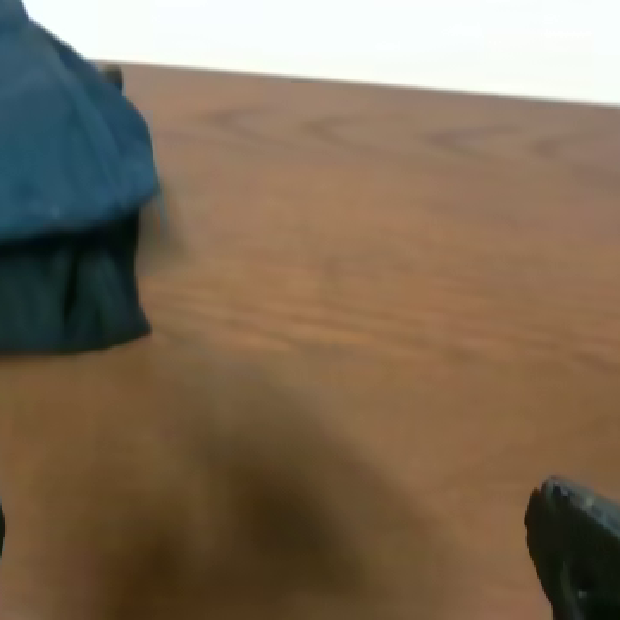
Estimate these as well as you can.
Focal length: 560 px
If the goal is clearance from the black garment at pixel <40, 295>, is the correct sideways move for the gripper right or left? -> right
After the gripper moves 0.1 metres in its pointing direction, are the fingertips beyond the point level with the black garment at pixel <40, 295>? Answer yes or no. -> no
